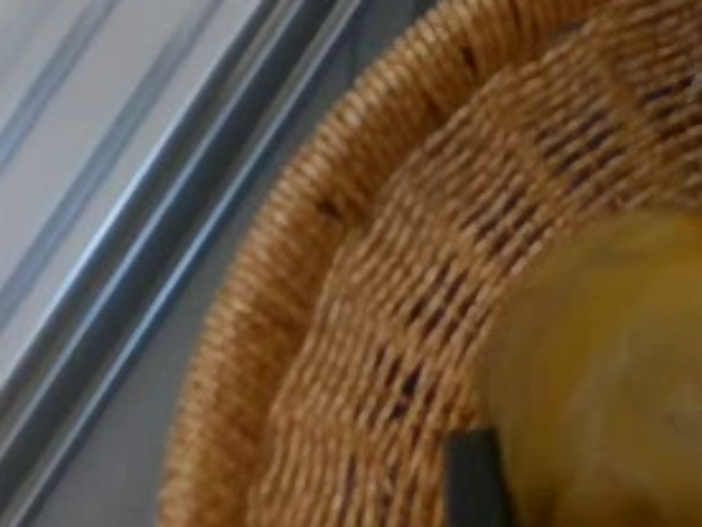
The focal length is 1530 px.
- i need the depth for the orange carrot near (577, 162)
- no orange carrot in this image
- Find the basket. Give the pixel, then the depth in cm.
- (415, 271), 31.8 centimeters
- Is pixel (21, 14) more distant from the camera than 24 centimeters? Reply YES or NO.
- YES
